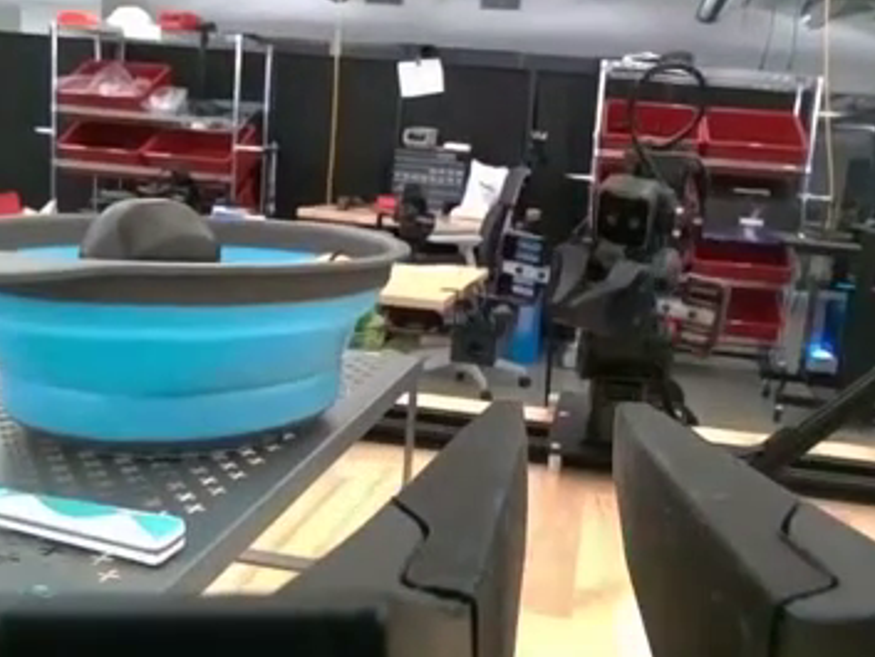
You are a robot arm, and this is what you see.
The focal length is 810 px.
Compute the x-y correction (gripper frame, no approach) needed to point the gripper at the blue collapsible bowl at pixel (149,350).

Left by 13.2 cm, then down by 5.4 cm

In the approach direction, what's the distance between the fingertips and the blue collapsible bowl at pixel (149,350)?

15.9 cm

